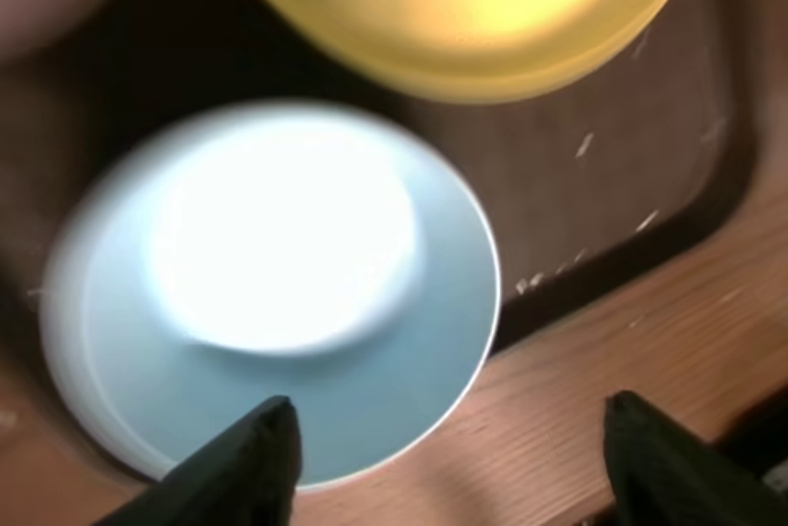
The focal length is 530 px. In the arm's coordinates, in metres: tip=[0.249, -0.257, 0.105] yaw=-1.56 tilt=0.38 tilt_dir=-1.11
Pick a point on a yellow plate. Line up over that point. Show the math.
Yellow plate: at (468, 21)
Spot straight below the gripper: (345, 252)
Error right in the image ≈ 0.046 m
Error up in the image ≈ 0.079 m
Image right, in the arm's axes = (cos(yaw), sin(yaw)) = (cos(-1.56), sin(-1.56)) = (0.011, -1.000)
Image up, in the arm's axes = (-sin(yaw), cos(yaw)) = (1.000, 0.011)
Move = error right × image right + error up × image up = 0.046 × (0.011, -1.000) + 0.079 × (1.000, 0.011) = (0.080, -0.045) m
Target = tip + move = (0.249, -0.257) + (0.080, -0.045) = (0.329, -0.302) m
Distance to move = √(0.080² + (-0.045)²) = 0.092 m
Lined up already (within 0.02 m)? 0.092 ≥ 0.02, so no
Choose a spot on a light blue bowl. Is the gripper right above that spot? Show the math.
Light blue bowl: at (159, 389)
Spot straight below the gripper: (345, 252)
Error right in the image ≈ -0.061 m
Error up in the image ≈ -0.032 m
Image right, in the arm's axes = (cos(yaw), sin(yaw)) = (cos(-1.56), sin(-1.56)) = (0.011, -1.000)
Image up, in the arm's axes = (-sin(yaw), cos(yaw)) = (1.000, 0.011)
Move = error right × image right + error up × image up = -0.061 × (0.011, -1.000) + (-0.032) × (1.000, 0.011) = (-0.033, 0.061) m
Target = tip + move = (0.249, -0.257) + (-0.033, 0.061) = (0.216, -0.196) m
Distance to move = √((-0.033)² + 0.061²) = 0.069 m
Lined up (within 0.02 m)? 0.069 ≥ 0.02, so no
